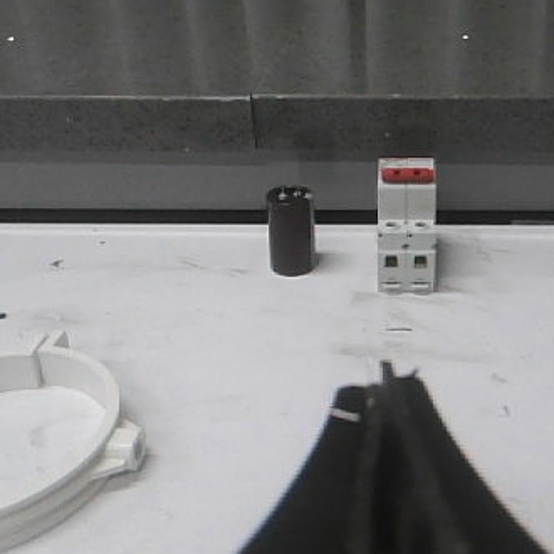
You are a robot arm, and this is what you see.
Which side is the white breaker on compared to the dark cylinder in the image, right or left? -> right
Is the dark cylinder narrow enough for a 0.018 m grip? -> no
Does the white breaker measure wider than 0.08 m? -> no
